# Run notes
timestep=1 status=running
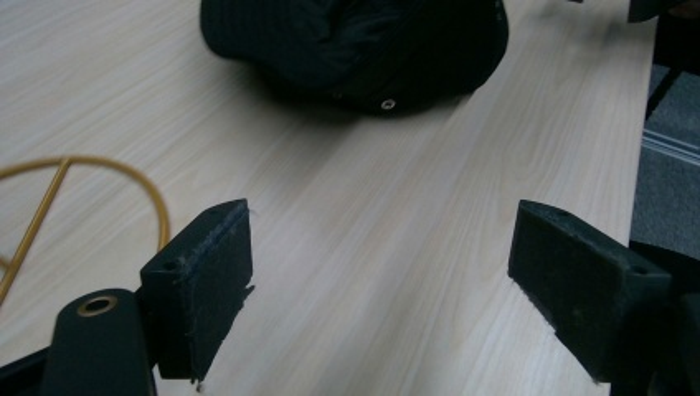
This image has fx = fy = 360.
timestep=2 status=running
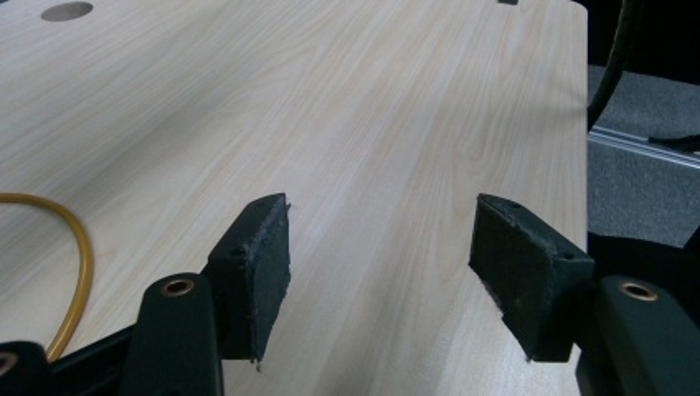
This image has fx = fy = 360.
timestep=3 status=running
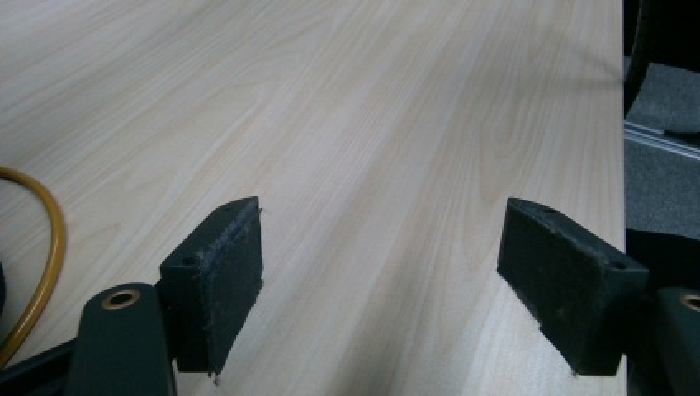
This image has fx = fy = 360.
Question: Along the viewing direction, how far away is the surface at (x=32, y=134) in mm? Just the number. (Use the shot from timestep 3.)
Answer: 221

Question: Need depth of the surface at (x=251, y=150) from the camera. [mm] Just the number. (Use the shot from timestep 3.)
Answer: 216

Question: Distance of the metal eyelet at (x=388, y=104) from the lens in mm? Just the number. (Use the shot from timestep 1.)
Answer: 251

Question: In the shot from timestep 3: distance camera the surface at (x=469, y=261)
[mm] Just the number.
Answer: 174

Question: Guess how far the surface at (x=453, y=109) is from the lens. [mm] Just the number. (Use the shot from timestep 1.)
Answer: 281

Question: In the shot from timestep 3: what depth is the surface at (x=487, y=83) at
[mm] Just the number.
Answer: 263

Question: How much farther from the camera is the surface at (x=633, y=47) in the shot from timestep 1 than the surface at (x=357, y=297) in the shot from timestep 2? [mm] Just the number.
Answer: 159

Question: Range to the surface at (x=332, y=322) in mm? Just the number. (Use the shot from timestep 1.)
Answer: 184

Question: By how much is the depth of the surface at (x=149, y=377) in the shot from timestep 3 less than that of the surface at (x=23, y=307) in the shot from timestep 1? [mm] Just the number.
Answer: 136

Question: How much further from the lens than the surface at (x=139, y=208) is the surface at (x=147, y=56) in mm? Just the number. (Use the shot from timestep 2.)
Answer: 110

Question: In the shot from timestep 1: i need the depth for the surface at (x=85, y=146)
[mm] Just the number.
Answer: 253

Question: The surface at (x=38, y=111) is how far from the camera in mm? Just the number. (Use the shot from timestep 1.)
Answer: 272

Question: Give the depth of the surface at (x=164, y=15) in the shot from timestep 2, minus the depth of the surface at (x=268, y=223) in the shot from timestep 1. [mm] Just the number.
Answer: 160

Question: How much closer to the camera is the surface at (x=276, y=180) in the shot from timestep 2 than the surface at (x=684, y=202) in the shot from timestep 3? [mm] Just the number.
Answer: 836

